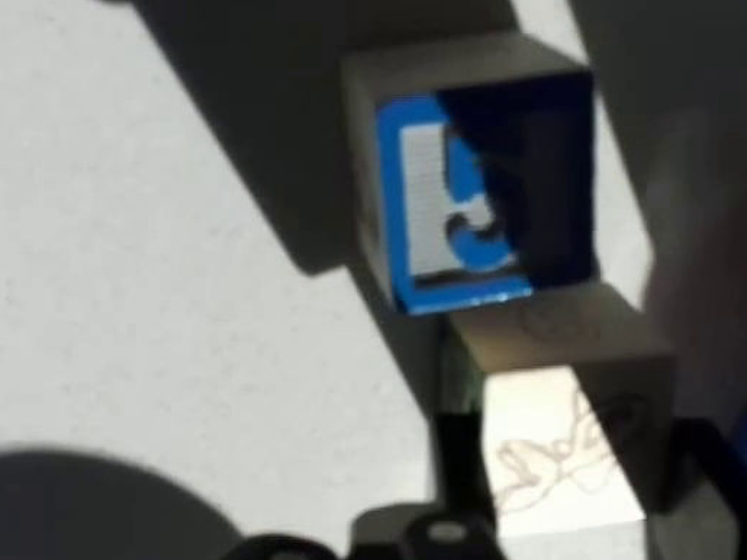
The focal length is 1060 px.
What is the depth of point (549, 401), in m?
0.153
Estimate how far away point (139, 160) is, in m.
0.159
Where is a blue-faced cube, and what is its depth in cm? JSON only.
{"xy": [475, 103], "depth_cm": 13.4}
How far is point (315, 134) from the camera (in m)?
0.162
